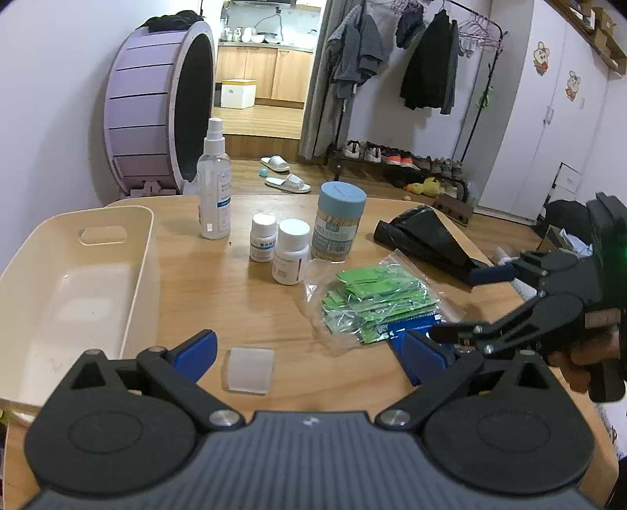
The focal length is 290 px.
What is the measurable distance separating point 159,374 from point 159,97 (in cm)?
102.6

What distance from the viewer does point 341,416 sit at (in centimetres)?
6.2

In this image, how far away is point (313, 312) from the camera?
268 millimetres

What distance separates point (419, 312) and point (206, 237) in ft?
0.822

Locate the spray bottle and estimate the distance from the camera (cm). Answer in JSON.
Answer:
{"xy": [214, 184], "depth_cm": 29.0}

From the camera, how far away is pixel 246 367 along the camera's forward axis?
20.4 cm

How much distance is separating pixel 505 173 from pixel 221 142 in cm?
217.9

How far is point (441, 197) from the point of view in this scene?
1907 mm

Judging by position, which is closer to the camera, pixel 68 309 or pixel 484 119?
pixel 68 309

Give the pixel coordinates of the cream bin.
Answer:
(137,274)

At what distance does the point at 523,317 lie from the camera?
0.171 metres

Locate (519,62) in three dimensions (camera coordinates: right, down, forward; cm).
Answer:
(142.1, -136.5, 123.4)

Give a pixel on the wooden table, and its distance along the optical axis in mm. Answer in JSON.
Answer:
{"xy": [234, 290], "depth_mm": 275}

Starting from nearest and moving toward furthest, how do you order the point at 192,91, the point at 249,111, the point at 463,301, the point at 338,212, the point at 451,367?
the point at 451,367, the point at 338,212, the point at 463,301, the point at 192,91, the point at 249,111

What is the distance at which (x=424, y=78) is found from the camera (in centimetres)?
141.7

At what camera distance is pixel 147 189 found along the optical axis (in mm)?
1063

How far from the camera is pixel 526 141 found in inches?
61.30

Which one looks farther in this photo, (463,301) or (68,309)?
(463,301)

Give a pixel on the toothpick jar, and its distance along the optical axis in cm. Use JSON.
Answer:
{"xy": [338, 222], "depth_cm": 29.9}

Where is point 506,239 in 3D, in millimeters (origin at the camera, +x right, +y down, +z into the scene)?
(1426, -175, 1770)

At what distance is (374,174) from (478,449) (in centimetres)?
223.7
